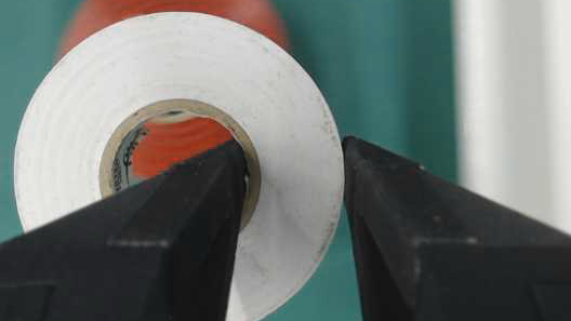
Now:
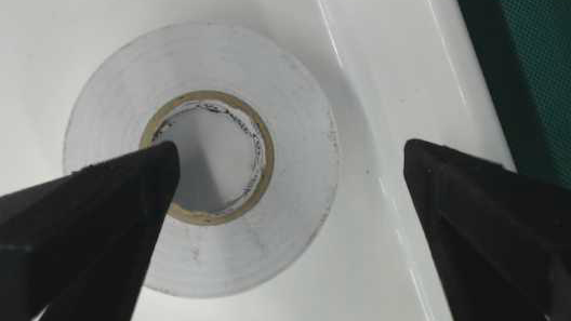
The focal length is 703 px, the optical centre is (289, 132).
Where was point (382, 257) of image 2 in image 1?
out of view
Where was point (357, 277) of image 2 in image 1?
out of view
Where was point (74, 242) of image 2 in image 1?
on the gripper
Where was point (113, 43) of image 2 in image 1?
out of view
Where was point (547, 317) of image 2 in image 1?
on the gripper
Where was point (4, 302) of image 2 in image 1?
on the gripper
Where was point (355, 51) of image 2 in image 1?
out of view
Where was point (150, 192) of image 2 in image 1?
on the gripper
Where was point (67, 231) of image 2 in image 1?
on the gripper
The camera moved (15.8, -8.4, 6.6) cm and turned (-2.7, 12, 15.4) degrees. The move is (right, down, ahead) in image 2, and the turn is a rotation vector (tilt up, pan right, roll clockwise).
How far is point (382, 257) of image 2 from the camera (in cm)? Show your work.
Match in image 1: out of view, so can't triangulate
Estimated depth: about 22.0 cm
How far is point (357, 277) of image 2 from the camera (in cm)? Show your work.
Match in image 1: out of view, so can't triangulate
Estimated depth: about 21.8 cm
